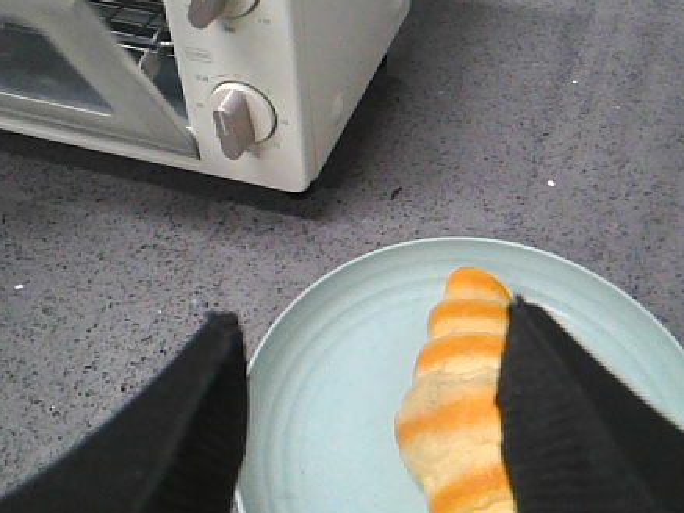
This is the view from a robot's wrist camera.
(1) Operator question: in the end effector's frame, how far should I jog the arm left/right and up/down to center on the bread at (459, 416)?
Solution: 3.2 cm right, 12.9 cm down.
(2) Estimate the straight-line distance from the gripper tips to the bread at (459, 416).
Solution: About 19.7 cm.
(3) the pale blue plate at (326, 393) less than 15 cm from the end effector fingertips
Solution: No.
